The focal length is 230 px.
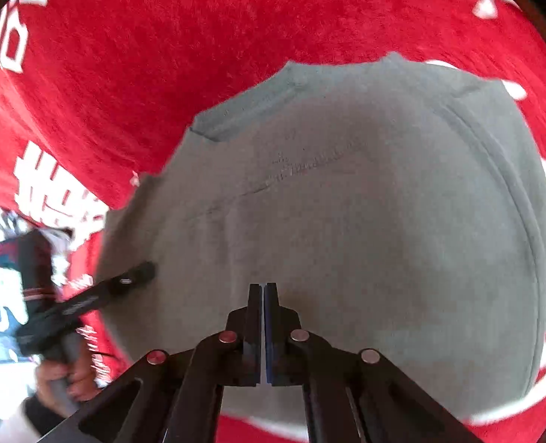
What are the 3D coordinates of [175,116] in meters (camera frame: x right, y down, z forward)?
(-0.106, -0.117, 0.218)

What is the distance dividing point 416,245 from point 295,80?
170 mm

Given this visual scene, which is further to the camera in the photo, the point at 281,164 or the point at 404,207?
the point at 281,164

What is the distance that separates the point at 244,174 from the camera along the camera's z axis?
0.643ft

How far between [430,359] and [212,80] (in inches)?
10.98

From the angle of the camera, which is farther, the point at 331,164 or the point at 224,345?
the point at 331,164

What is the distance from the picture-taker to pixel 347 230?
0.144 meters

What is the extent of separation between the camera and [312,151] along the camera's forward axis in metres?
0.172

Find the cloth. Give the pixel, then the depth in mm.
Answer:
[340,221], 147 mm

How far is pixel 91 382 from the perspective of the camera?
0.388 ft

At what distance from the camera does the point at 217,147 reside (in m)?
0.222

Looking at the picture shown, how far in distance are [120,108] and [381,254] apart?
28.1 cm

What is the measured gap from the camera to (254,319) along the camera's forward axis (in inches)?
3.49

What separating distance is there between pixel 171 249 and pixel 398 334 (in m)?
0.208

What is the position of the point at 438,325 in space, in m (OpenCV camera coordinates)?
(0.102, 0.061, 0.102)

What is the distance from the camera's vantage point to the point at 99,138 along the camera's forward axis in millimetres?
224

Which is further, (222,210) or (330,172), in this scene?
(222,210)

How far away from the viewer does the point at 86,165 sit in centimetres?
27.1
